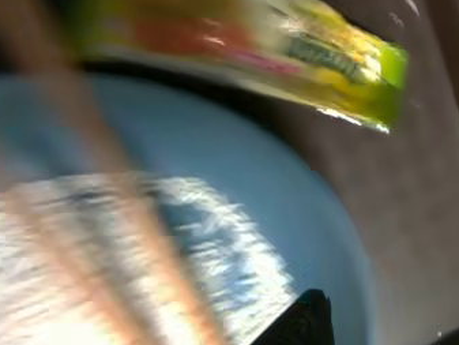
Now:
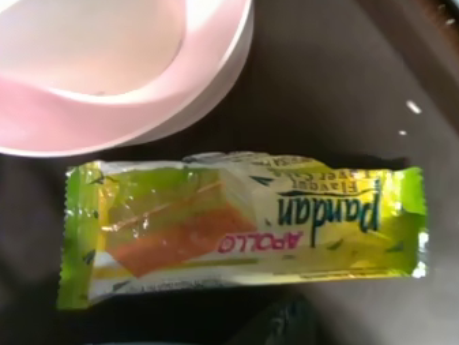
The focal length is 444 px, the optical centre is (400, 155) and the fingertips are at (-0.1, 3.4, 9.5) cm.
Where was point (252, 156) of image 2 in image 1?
out of view
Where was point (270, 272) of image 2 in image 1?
[270, 85]
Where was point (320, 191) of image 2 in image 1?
[324, 39]
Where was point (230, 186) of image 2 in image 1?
[250, 7]
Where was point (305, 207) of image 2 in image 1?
[307, 48]
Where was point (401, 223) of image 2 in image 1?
[378, 88]
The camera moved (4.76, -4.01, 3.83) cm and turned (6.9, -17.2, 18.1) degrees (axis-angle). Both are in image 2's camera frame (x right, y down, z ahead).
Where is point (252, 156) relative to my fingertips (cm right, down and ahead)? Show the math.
Match in image 1: out of view, so can't triangulate
Depth ≈ 18.0 cm
Right of the camera = (x - centre x) · depth / focal length = (252 - 400) · 18.0 / 444 = -6.0 cm
Down from the camera = (y - centre y) · depth / focal length = (156 - 155) · 18.0 / 444 = 0.0 cm
From the fingertips = (right, down, depth) - fingertips = (-6.0, 0.0, 18.0) - (-0.1, 3.4, 9.5) = (-5.9, -3.4, 8.5) cm
Between the fingers? no
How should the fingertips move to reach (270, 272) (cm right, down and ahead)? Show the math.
Match in image 1: (270, 85)
Lens distortion: small
With the camera's turn undone = (270, 85) rotated by (-6.9, 17.2, -18.1) degrees = (399, 162)
Shift in x = 399 - 270 = 129 px
Pixels from centre = 399 - 400 = -1 px
Depth = (focal length · move right - pixels from centre · move ahead) / shift = (444 · 4.76 - (-1) · 3.83) / 129 = (2113.44 - (-3.83)) / 129 = 2117.27 / 129 = 16.4 cm
Right of the camera = (x - centre x) · depth / focal length = (270 - 400) · 16.4 / 444 = -4.8 cm
Down from the camera = (y - centre y) · depth / focal length = (272 - 155) · 16.4 / 444 = 4.3 cm
From the fingertips = (right, down, depth) - fingertips = (-4.8, 4.3, 16.4) - (-0.1, 3.4, 9.5) = (-4.7, 0.9, 6.9) cm
Between the fingers? no
